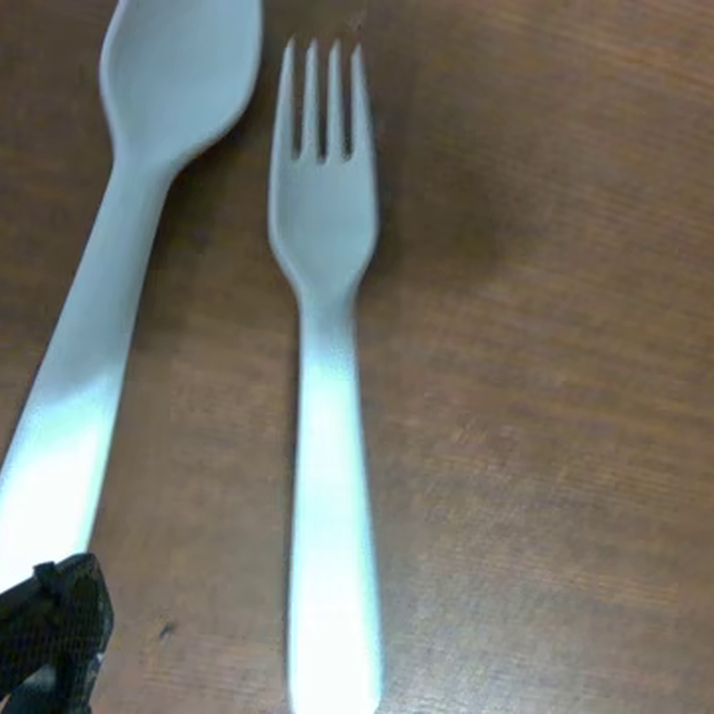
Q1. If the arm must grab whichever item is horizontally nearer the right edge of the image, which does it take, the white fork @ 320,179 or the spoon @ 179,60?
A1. the white fork

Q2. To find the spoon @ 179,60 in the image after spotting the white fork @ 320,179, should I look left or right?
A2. left

